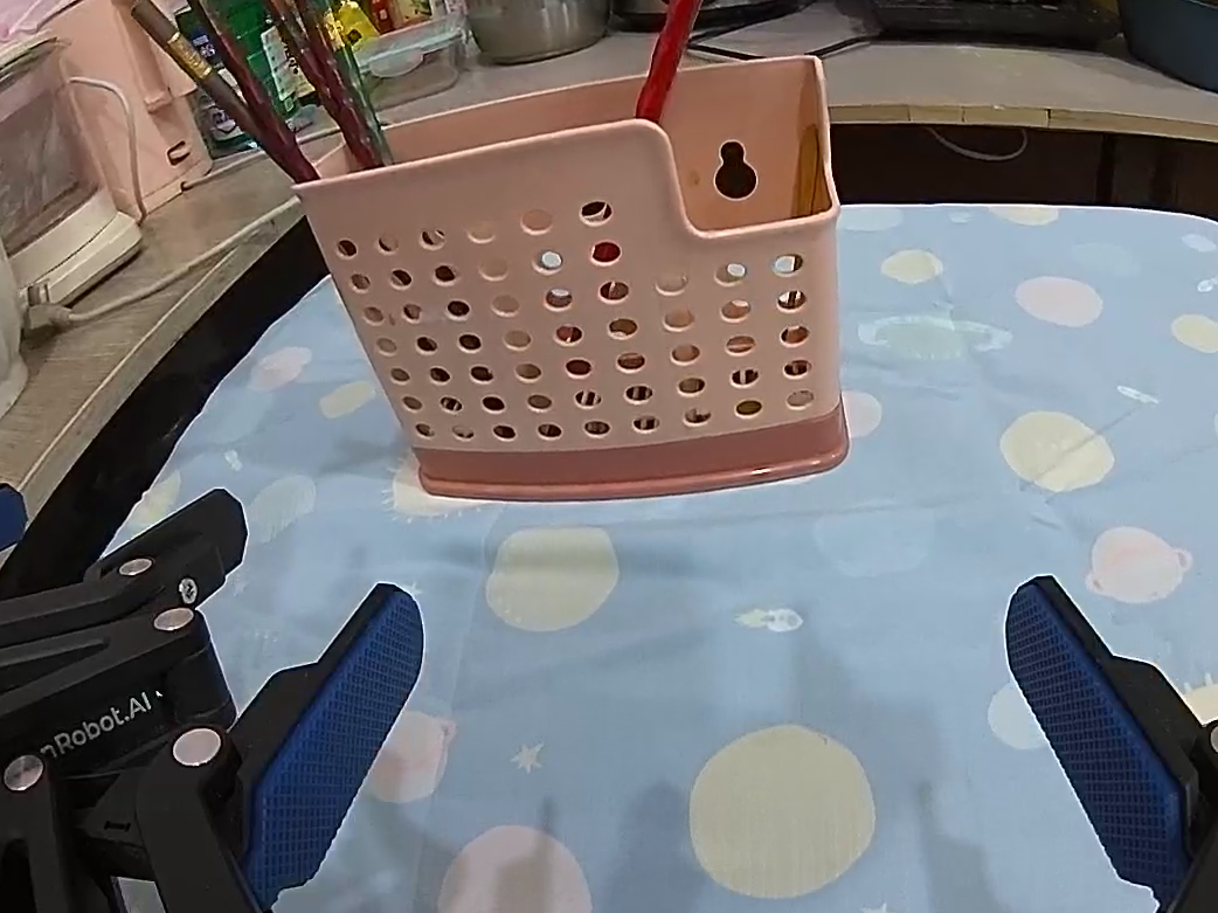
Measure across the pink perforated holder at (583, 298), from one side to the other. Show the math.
Real size ≈ 15.8 cm
Edge pixels: (554, 91), (608, 496)
Apparent size = sqrt((608 - 554)^2 + (496 - 91)^2) = 409 px
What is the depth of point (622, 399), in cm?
26.0
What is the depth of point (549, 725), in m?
0.209
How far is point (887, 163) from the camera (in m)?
0.638
